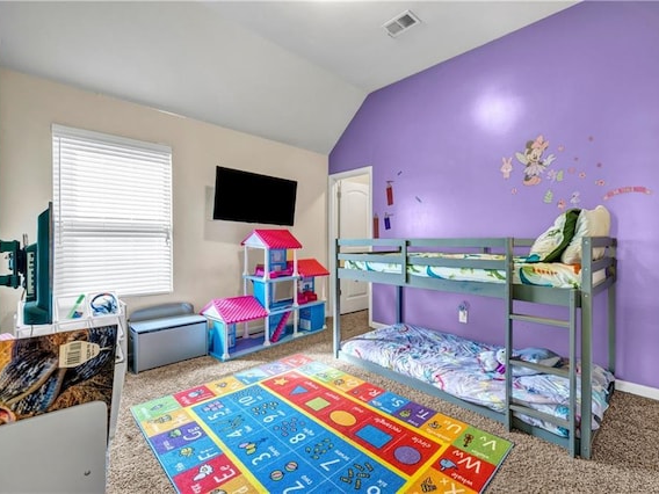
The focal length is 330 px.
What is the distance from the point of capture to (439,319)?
131 inches

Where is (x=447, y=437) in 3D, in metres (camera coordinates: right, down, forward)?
(0.65, 1.05, 1.77)

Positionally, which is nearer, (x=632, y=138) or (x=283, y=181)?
(x=632, y=138)

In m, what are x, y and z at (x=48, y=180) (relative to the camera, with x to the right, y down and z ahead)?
(-2.15, -0.51, 2.60)

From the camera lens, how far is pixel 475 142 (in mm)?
3028

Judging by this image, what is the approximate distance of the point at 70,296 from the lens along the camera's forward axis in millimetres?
2691

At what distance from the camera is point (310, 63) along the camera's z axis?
3325 mm

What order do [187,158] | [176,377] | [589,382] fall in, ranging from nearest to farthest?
1. [589,382]
2. [176,377]
3. [187,158]

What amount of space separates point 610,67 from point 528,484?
2782mm

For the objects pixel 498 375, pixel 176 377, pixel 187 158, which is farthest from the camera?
pixel 187 158

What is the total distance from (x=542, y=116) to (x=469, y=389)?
7.39 feet

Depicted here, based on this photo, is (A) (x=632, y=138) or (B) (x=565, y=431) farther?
(A) (x=632, y=138)

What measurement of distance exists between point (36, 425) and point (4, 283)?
19.5 inches

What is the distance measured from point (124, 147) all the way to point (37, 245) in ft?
7.95

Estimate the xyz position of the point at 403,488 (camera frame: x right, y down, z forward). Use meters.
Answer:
(0.33, 1.06, 1.42)

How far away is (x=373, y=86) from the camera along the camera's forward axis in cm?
381

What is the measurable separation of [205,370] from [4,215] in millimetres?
1829

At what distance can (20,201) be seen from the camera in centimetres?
250

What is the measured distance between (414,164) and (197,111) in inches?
90.1

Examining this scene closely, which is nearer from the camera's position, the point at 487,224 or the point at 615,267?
the point at 615,267

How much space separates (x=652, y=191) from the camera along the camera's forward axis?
2124mm

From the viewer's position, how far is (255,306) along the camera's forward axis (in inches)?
132

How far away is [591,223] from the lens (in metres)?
1.83
